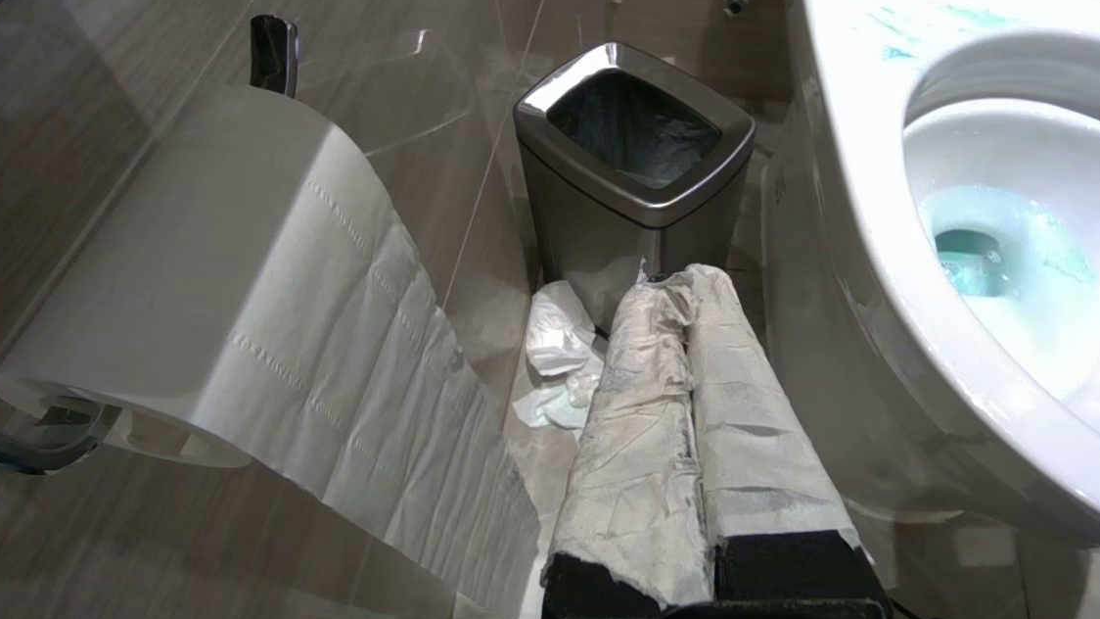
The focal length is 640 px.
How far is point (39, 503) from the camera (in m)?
0.20
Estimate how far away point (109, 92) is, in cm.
21.4
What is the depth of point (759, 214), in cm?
96.3
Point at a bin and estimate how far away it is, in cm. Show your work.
Pixel: (633, 137)
Edge pixels: (535, 227), (741, 109)
Apparent size = √((741 − 535)² + (227 − 109)²) = 237 px
Actual size ≈ 26.1 cm
Distance from the camera = focal length × actual size / apparent size = 640 × 26.1 / 237 = 70.5 cm
